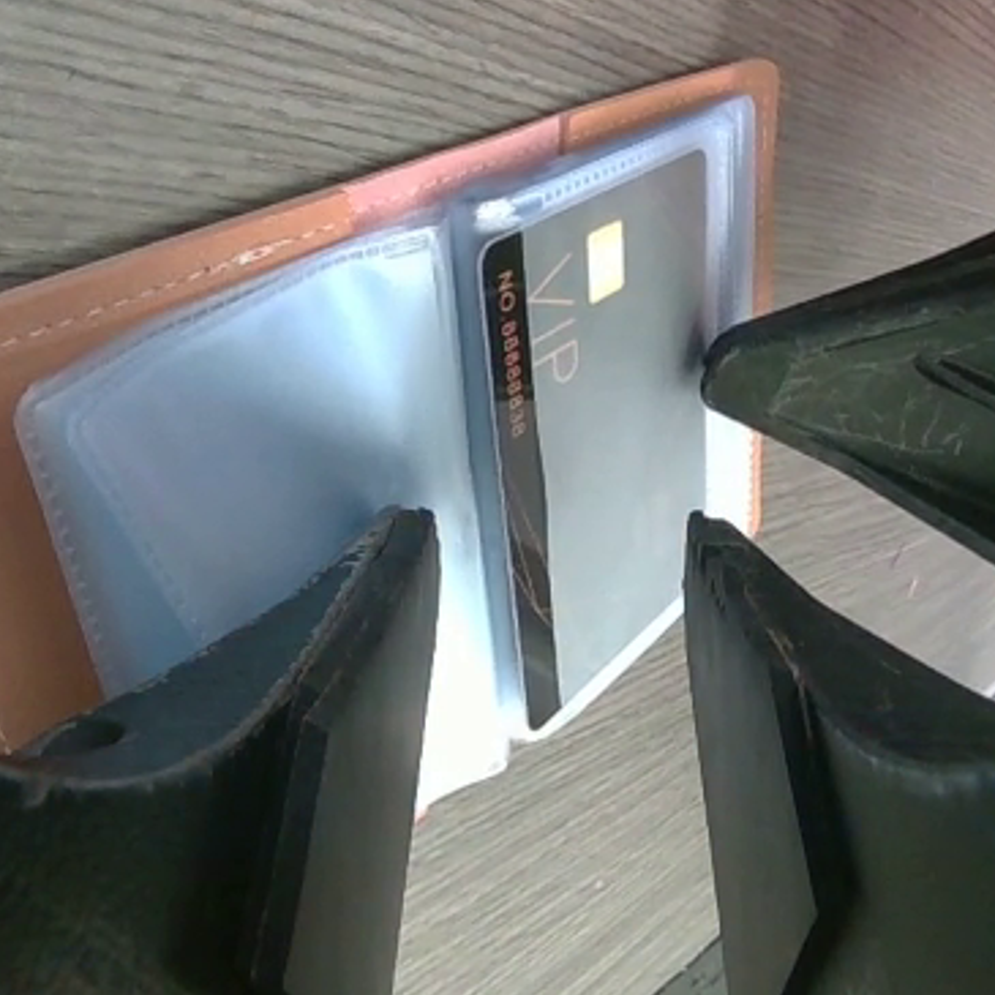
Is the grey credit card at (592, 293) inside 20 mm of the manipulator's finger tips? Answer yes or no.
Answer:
No.
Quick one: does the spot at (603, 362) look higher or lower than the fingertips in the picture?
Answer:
Higher.
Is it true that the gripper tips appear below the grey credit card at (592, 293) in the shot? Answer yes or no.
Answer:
Yes.
